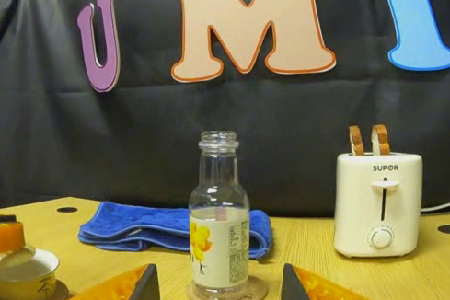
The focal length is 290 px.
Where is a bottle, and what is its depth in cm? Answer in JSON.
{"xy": [216, 198], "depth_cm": 26.9}
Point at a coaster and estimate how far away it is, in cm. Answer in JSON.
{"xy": [253, 288], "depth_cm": 30.3}
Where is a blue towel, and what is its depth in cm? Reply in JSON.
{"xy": [127, 228], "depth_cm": 42.8}
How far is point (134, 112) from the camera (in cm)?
71.7
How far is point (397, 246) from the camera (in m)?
0.335
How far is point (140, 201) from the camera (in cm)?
74.2
